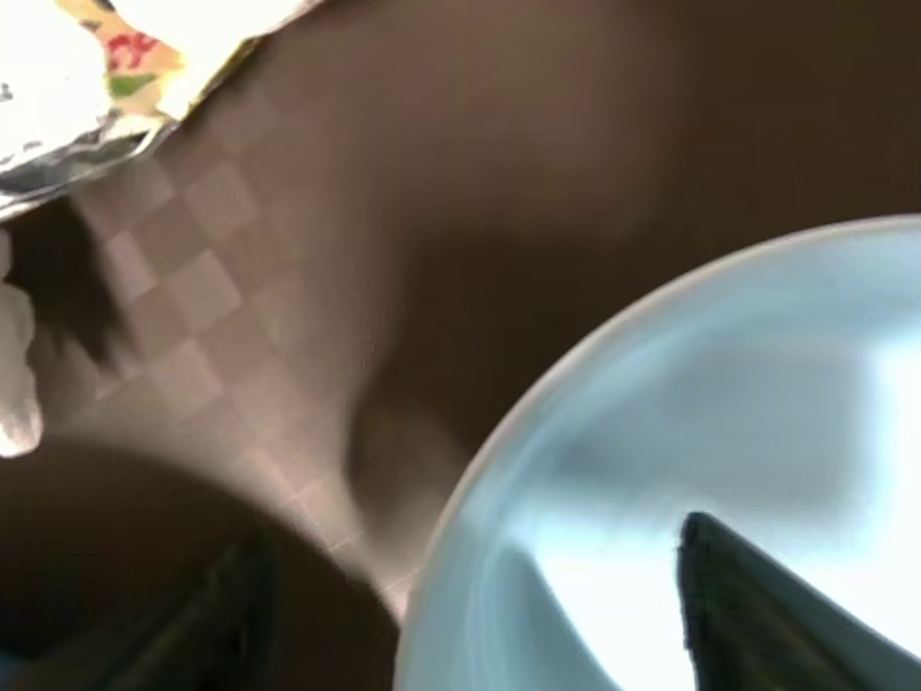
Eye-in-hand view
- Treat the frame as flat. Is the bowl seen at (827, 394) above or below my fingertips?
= above
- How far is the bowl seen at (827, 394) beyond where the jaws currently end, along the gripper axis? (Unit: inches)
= 1.0
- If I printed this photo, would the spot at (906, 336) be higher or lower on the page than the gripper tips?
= higher
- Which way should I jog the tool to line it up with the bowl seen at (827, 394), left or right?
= right
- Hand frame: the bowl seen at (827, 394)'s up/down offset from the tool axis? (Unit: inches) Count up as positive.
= +0.6
